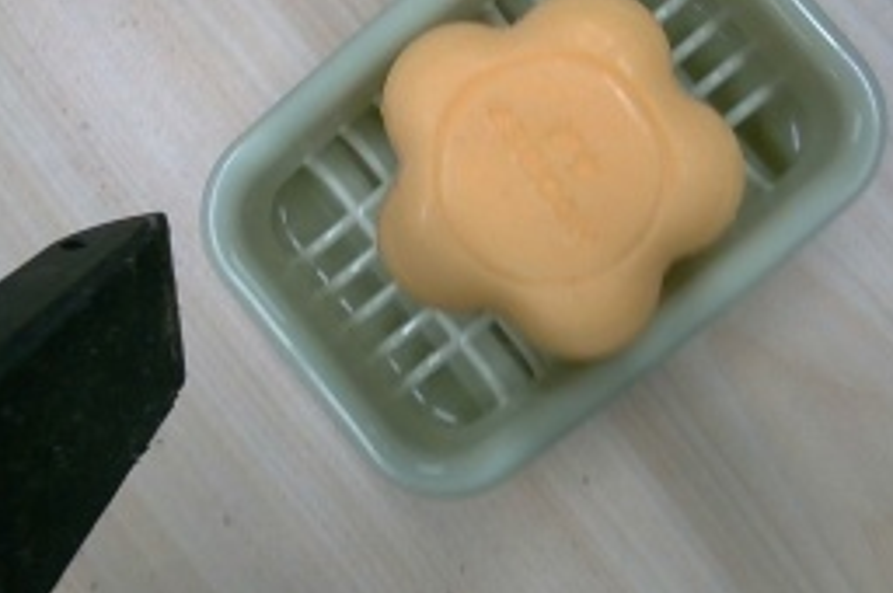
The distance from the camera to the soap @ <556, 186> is 12.2 centimetres.
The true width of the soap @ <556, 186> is 5.9 centimetres.
